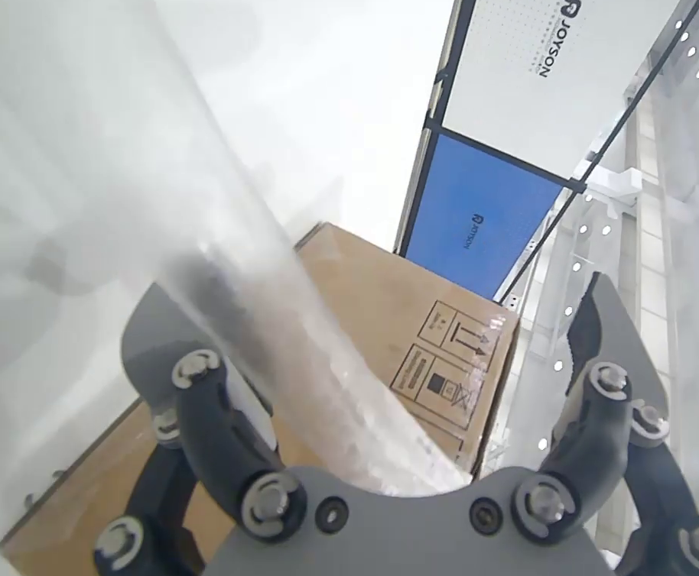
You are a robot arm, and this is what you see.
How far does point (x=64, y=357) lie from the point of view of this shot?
About 6.1 inches from the camera.

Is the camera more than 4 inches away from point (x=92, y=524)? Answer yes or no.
Yes.

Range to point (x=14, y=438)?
Roughly 5.9 inches.

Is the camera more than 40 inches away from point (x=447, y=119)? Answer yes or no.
Yes.

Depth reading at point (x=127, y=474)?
That's 7.2 inches.

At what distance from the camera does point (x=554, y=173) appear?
Looks like 84.9 inches.

